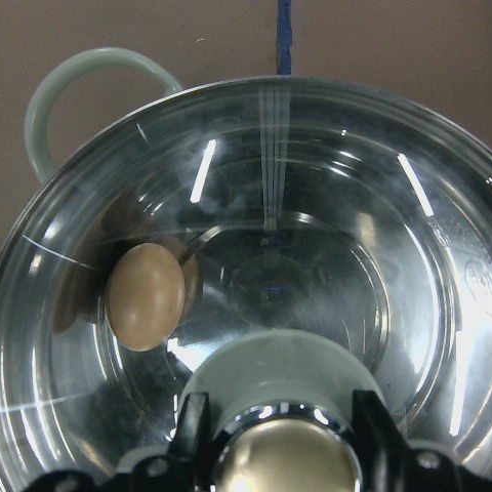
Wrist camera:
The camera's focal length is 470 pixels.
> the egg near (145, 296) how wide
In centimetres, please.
4.0 centimetres, roughly.
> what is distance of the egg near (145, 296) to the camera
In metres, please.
Around 0.243 metres.
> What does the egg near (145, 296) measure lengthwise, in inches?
My estimate is 2.2 inches.
